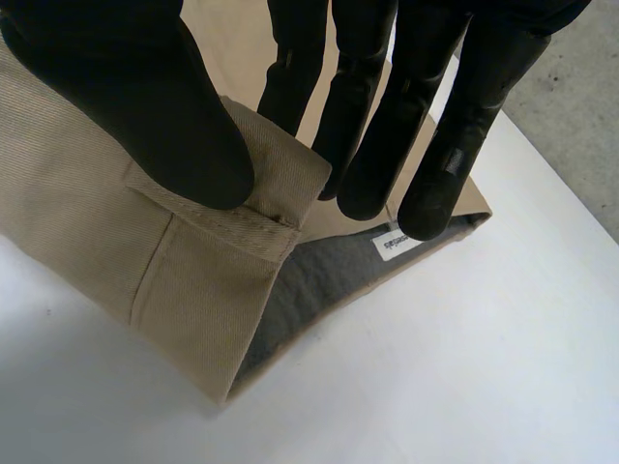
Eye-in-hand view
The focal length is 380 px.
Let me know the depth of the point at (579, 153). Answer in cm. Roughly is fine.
55 centimeters
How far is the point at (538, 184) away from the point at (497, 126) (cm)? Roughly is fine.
10 centimeters
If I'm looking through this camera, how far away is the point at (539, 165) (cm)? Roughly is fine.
54 centimeters
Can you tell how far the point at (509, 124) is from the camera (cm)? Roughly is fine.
57 centimeters
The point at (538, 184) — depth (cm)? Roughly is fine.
52 centimeters
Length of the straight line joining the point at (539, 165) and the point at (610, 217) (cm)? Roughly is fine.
13 centimeters
